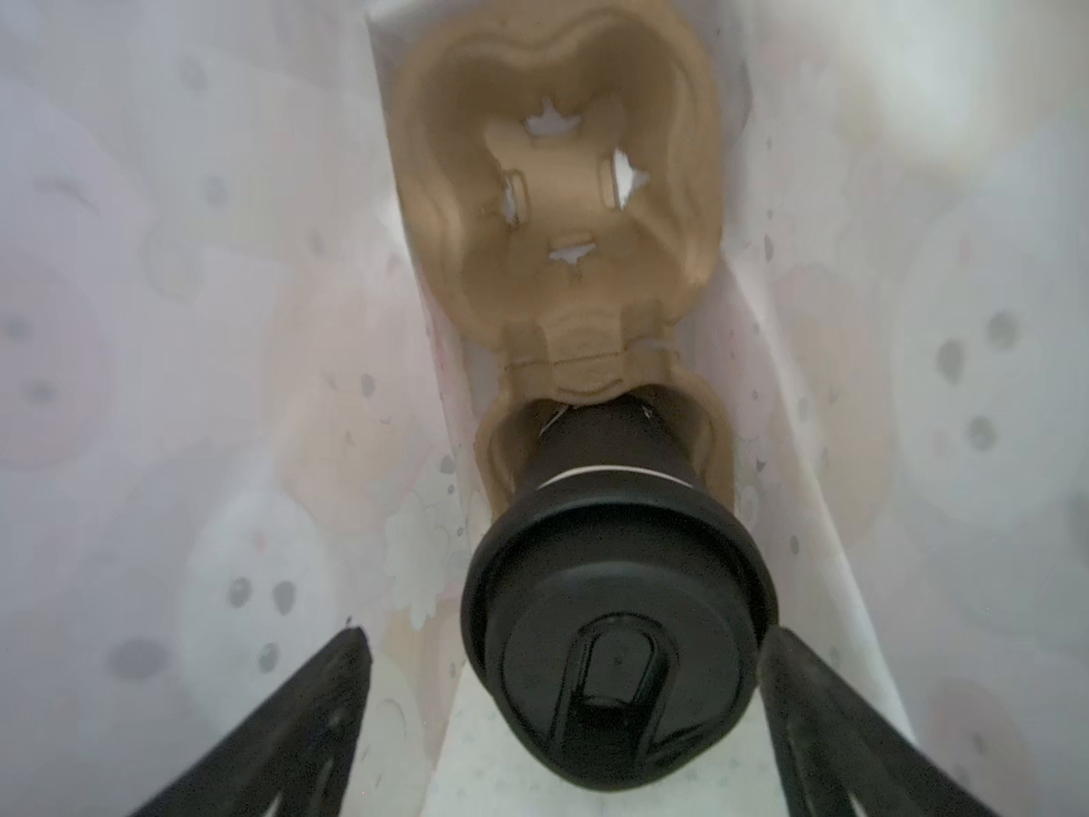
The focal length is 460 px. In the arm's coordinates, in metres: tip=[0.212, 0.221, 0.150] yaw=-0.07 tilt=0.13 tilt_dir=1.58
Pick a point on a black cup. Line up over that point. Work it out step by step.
Black cup: pixel (621, 608)
Where the gripper would land: (563, 581)
Offset right in the picture ≈ 0.015 m
Offset up in the picture ≈ -0.007 m
Picture right, in the arm's axes = (cos(yaw), sin(yaw)) = (cos(-0.07), sin(-0.07)) = (0.998, -0.070)
Picture up, in the arm's axes = (-sin(yaw), cos(yaw)) = (0.070, 0.998)
Move = offset right * picture right + offset up * picture up = 0.015 * (0.998, -0.070) + (-0.007) * (0.070, 0.998) = (0.014, -0.008) m
Target = tip + move = (0.212, 0.221) + (0.014, -0.008) = (0.226, 0.213) m
Distance to move = sqrt(0.014^2 + (-0.008)^2) = 0.016 m
Lined up before the move (within 0.02 m)? 0.016 < 0.02, so yes
